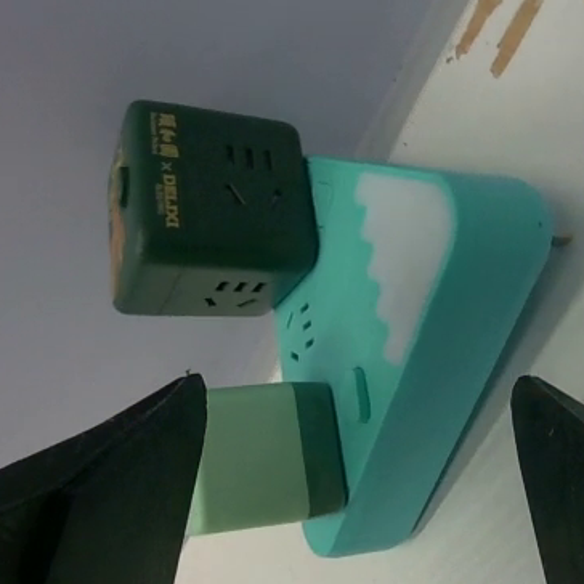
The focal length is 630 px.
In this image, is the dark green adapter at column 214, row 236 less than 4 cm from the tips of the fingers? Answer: no
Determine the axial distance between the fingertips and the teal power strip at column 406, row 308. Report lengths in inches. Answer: approximately 1.0 in
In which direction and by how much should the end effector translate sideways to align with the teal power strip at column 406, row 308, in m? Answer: 0.012 m to the right
